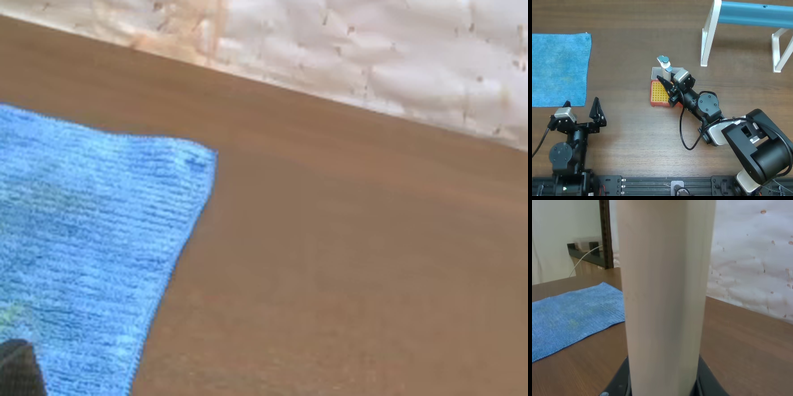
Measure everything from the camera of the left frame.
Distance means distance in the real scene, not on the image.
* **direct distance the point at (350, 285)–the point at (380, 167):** 165 mm
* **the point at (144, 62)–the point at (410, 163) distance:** 278 mm
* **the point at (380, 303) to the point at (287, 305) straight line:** 62 mm
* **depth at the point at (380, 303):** 366 mm
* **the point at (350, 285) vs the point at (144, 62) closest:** The point at (350, 285)
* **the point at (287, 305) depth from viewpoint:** 348 mm
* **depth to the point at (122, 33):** 594 mm
